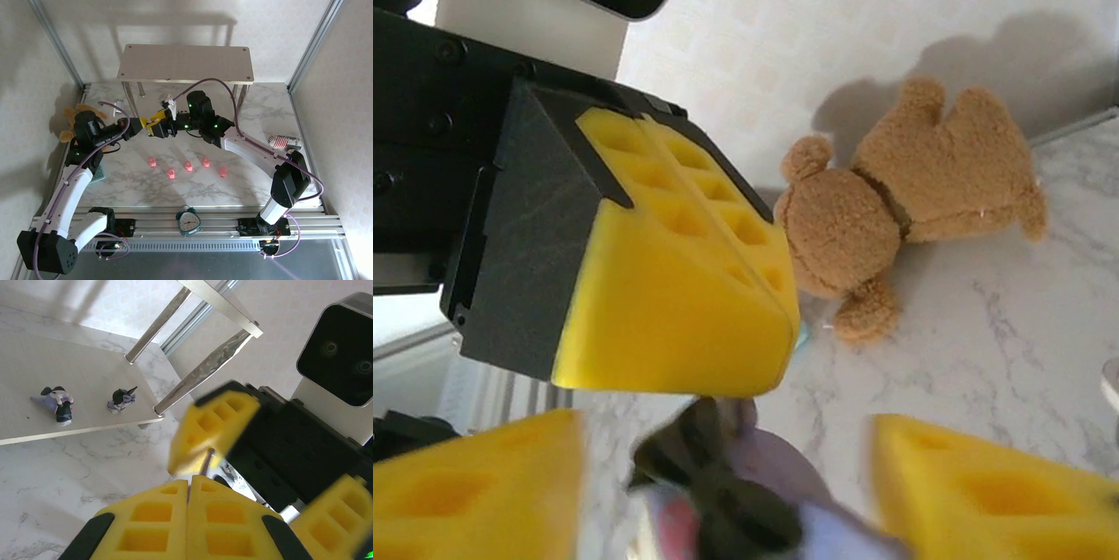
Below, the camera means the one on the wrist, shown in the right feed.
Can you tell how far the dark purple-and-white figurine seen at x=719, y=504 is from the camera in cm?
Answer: about 8 centimetres
